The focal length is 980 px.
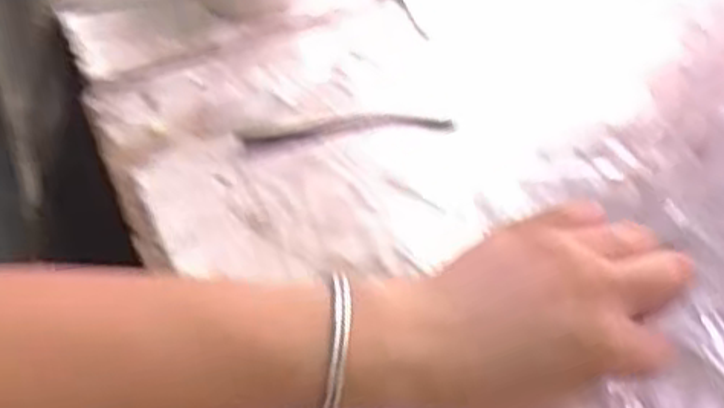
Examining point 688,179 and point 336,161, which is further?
point 336,161

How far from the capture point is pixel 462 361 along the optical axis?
1.317ft

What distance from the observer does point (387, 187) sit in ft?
2.092

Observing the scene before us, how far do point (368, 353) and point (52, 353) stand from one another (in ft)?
0.404

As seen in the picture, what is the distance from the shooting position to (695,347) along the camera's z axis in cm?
47.2

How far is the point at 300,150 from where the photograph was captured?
0.700m

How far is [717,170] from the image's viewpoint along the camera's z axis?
49.8 cm

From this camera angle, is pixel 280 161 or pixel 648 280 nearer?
pixel 648 280

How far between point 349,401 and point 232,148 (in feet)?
1.068

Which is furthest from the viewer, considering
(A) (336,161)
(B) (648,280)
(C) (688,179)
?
(A) (336,161)

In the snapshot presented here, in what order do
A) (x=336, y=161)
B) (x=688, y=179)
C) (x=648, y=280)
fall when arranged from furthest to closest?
(x=336, y=161) → (x=688, y=179) → (x=648, y=280)

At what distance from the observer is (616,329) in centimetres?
40.7

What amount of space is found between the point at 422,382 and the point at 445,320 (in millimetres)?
28

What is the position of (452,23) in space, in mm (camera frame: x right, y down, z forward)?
(79, -156, 864)

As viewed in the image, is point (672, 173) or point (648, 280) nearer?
point (648, 280)

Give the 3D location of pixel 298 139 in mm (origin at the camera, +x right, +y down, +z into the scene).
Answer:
(-46, -46, 706)

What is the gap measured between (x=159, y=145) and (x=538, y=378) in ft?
1.326

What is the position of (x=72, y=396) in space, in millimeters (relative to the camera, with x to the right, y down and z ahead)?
(-113, 75, 380)

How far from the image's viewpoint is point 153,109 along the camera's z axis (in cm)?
76.1

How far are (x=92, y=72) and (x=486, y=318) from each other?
19.62 inches

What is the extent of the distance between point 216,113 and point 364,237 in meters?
0.171

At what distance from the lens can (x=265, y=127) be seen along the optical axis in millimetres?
712

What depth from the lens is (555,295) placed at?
0.405 m
